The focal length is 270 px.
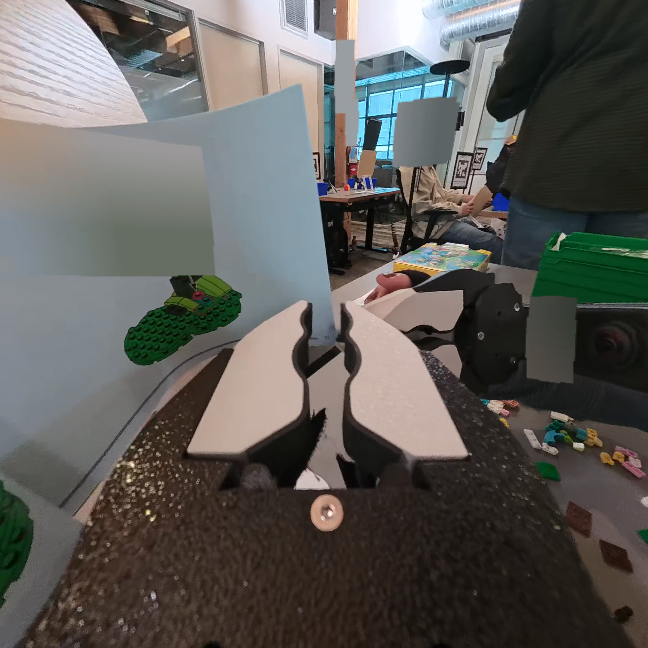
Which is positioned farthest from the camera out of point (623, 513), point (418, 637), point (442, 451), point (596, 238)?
point (596, 238)

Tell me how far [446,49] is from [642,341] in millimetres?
6761

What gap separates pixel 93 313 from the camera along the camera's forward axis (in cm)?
12.1

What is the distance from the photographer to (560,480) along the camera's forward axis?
0.922 ft

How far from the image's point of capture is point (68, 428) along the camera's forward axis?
10.4 cm

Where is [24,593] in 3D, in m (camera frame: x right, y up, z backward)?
(-0.080, -0.072, -0.073)

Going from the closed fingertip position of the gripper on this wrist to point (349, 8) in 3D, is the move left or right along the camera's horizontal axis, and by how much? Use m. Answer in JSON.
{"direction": "right", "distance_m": 0.267}

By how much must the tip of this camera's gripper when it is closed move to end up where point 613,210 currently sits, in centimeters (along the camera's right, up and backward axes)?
(76.3, 29.1, -57.3)

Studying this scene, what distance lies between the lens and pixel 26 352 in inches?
3.82

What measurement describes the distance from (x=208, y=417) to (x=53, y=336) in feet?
0.280

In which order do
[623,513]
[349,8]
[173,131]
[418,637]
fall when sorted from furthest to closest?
[349,8] > [623,513] > [173,131] > [418,637]

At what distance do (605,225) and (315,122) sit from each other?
5.146 metres

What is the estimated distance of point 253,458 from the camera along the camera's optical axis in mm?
63

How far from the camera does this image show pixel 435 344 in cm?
17.5

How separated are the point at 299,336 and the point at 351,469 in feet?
0.810

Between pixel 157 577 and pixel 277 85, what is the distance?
5217mm

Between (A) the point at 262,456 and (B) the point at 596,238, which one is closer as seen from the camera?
(A) the point at 262,456

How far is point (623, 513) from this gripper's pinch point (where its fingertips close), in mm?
355

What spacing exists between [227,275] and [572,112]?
1.020 m

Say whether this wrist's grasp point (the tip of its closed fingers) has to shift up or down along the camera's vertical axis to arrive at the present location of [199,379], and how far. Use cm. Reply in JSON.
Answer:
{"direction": "down", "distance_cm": 2.6}

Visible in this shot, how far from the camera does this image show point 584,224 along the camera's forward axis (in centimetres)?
79.7

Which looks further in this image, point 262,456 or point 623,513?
point 623,513

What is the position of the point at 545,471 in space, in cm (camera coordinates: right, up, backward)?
(23.2, -15.5, -28.5)

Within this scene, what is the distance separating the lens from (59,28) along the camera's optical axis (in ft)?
0.502

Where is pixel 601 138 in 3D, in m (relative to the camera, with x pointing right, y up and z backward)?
(0.690, 0.461, -0.677)

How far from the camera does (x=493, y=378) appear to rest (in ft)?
0.639

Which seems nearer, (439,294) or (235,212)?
(235,212)
